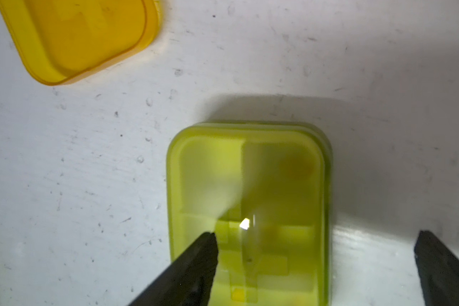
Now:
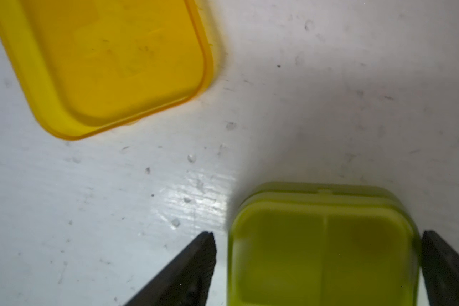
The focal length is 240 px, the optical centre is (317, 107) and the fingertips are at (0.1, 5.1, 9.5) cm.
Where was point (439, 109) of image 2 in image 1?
[359, 47]
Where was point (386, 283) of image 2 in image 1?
[304, 201]
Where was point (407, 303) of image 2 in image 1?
[321, 219]
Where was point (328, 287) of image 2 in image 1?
[254, 203]
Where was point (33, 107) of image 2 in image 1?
[26, 63]
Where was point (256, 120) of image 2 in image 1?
[198, 66]
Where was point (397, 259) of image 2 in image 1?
[313, 180]
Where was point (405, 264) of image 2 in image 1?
[320, 185]
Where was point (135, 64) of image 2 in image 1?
[99, 23]
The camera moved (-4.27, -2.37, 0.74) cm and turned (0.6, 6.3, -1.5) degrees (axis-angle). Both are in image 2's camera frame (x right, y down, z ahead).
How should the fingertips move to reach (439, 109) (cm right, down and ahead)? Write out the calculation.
Same point in image 1: (359, 47)
Lens distortion: small
Corrected for the turn = (359, 47) rotated by (-0.6, -6.3, 1.5) degrees = (334, 51)
Shift in x = 334 − 439 = -105 px
Pixels from centre = 334 − 317 = 17 px
Depth = (focal length × move right − pixels from centre × move ahead) ÷ shift = (240 × (-4.27) − 17 × 0.74) ÷ (-105) = (-1024.8 − 12.58) ÷ (-105) = -1037.38 ÷ (-105) = 9.9 cm
Right of the camera = (x − centre x) × depth ÷ focal length = (439 − 317) × 9.9 ÷ 240 = 5.0 cm
Down from the camera = (y − centre y) × depth ÷ focal length = (109 − 107) × 9.9 ÷ 240 = 0.1 cm
From the fingertips = (right, down, depth) − fingertips = (5.0, 0.1, 9.9) − (0.1, 5.1, 9.5) = (4.9, -5.0, 0.4) cm
Between the fingers? no
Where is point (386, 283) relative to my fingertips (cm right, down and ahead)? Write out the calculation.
Same point in image 1: (304, 201)
Lens distortion: small
Corrected for the turn = (304, 201) rotated by (-0.6, -6.3, 1.5) degrees = (275, 204)
Shift in x = 275 − 386 = -111 px
Pixels from centre = 275 − 317 = -42 px
Depth = (focal length × move right − pixels from centre × move ahead) ÷ shift = (240 × (-4.27) − (-42) × 0.74) ÷ (-111) = (-1024.8 − (-31.08)) ÷ (-111) = -993.72 ÷ (-111) = 9.0 cm
Right of the camera ≈ 2.6 cm
Down from the camera ≈ 6.2 cm
From the fingertips = (right, down, depth) − fingertips = (2.6, 6.2, 9.0) − (0.1, 5.1, 9.5) = (2.5, 1.1, -0.5) cm
Between the fingers? maybe
